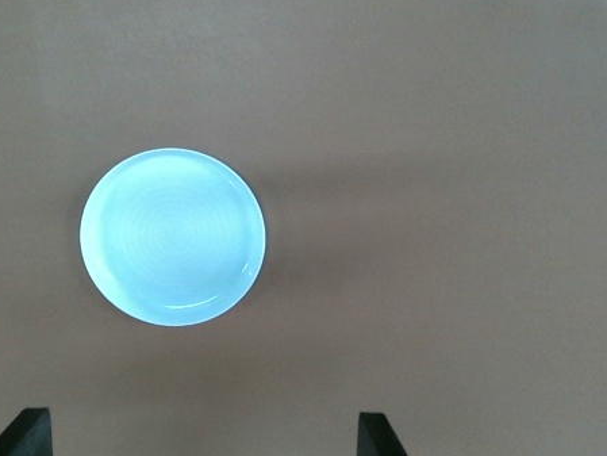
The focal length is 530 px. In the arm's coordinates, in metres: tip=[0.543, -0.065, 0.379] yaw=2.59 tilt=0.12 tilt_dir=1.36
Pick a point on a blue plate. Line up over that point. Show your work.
Blue plate: at (173, 223)
Going straight down, the gripper lands at: (214, 208)
Error right in the image ~ -0.042 m
Error up in the image ~ -0.014 m
Image right, in the arm's axes = (cos(yaw), sin(yaw)) = (cos(2.59), sin(2.59)) = (-0.852, 0.524)
Image up, in the arm's axes = (-sin(yaw), cos(yaw)) = (-0.524, -0.852)
Move = error right * image right + error up * image up = -0.042 * (-0.852, 0.524) + (-0.014) * (-0.524, -0.852) = (0.043, -0.010) m
New position = tip + move = (0.543, -0.065) + (0.043, -0.010) = (0.586, -0.075) m
Length of the move = sqrt(0.043**2 + (-0.010)**2) = 0.044 m
Already lined up (within 0.02 m)? 0.044 >= 0.02, so no
